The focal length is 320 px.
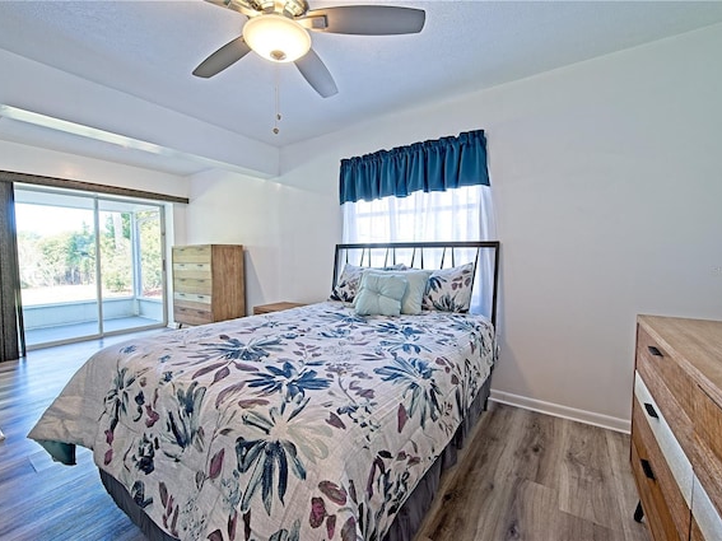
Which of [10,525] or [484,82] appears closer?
[10,525]

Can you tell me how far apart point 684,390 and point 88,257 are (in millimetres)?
6007

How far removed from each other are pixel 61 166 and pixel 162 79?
8.87 feet

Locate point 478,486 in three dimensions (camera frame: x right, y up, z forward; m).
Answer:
(0.58, -1.09, 1.63)

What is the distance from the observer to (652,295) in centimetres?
209

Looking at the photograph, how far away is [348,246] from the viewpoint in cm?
331

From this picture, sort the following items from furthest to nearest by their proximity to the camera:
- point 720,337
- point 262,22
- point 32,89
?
point 32,89, point 262,22, point 720,337

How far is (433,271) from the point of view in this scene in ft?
8.53

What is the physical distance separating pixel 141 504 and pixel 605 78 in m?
3.38

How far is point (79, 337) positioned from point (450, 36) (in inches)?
217

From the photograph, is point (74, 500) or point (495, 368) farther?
point (495, 368)

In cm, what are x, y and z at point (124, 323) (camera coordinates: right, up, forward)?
(-384, -86, 503)

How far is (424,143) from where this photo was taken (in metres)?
2.85

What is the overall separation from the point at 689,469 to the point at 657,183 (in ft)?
6.18

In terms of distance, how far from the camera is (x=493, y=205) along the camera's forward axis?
8.58ft

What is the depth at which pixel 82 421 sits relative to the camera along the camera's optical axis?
139cm

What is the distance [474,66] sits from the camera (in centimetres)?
230

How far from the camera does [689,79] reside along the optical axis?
1.98m

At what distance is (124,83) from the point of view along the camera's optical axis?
243 centimetres

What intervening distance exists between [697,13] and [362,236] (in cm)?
257

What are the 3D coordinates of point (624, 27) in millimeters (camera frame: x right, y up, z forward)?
(1540, 1426, 1931)

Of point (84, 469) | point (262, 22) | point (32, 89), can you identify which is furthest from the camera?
point (32, 89)

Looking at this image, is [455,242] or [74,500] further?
[455,242]
